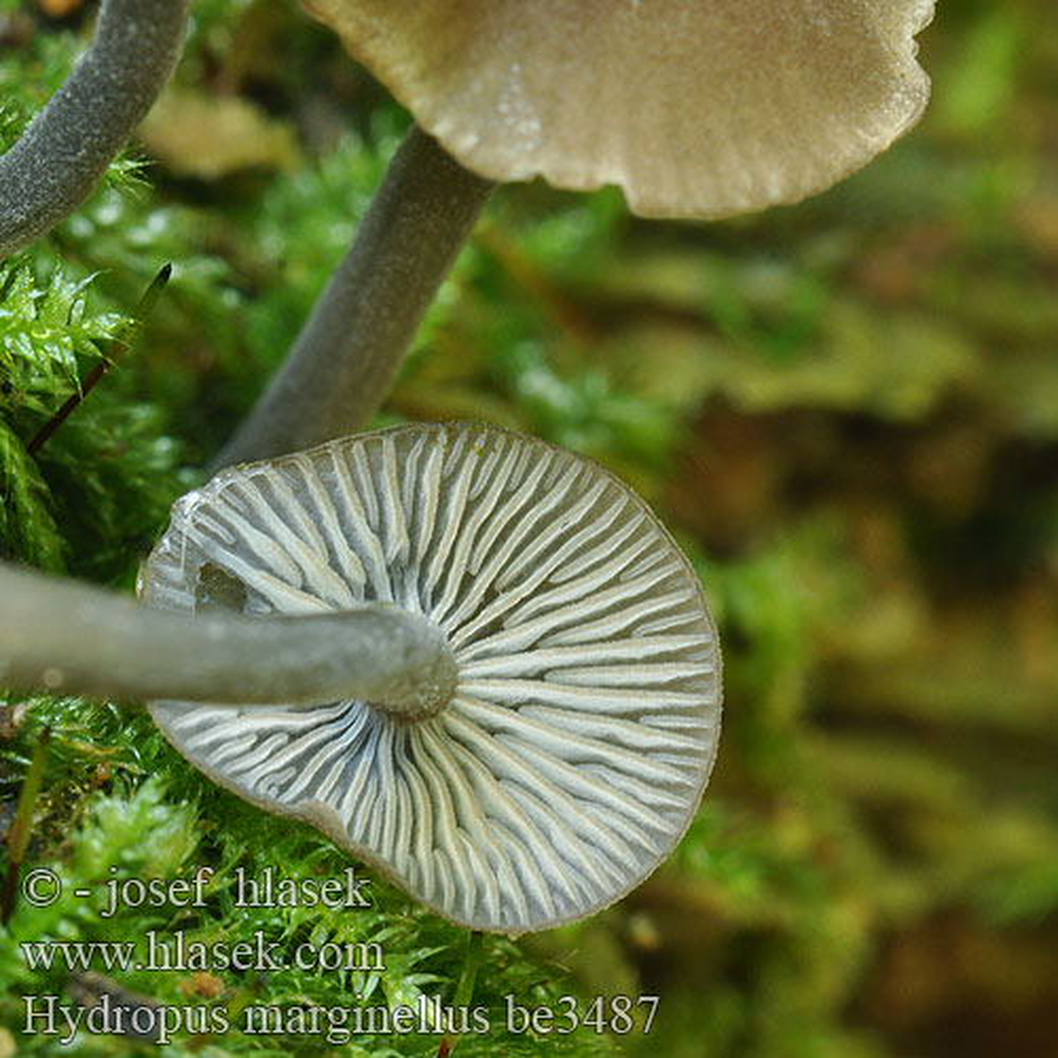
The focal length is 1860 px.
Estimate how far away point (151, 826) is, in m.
0.048
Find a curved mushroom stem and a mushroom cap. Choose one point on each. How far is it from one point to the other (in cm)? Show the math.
Curved mushroom stem: at (369, 305), depth: about 5.7 cm
Mushroom cap: at (519, 637), depth: about 5.3 cm
Offset in the image plane: about 1.1 cm
Depth offset = 5.7 - 5.3 = 0.4 cm
Distance = sqrt(offset in the image plane^2 + depth offset^2) = sqrt(1.1^2 + 0.4^2) = 1.2 cm
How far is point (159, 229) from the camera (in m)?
0.066
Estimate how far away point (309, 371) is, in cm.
5.9
